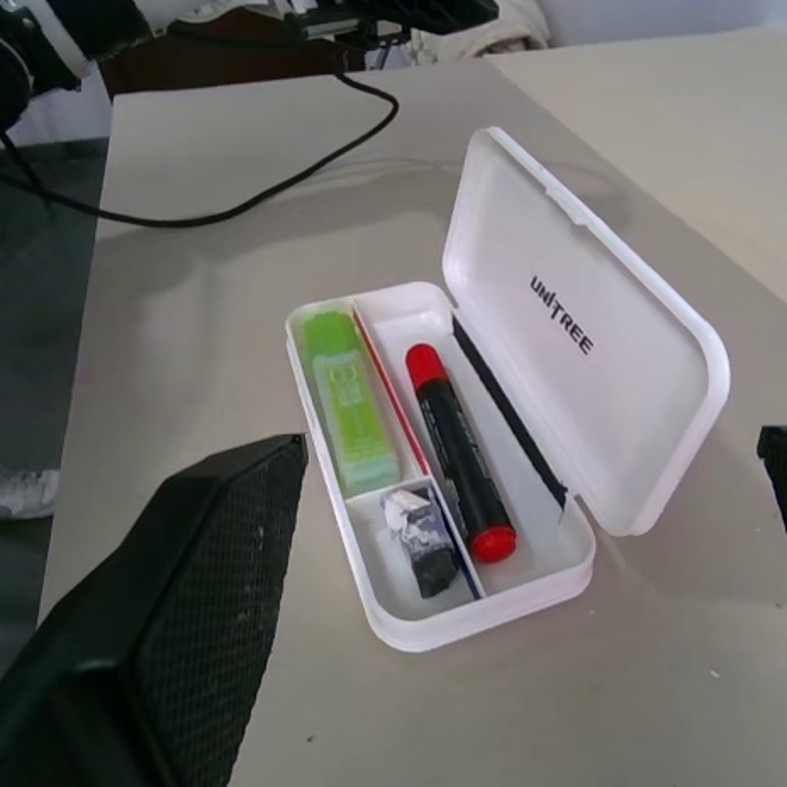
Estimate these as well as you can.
When adding a border on one side to centre the white lid, which side is left without a border, left or right? -> left
Is a small rightward camera yaw a good way to centre the white lid? -> yes
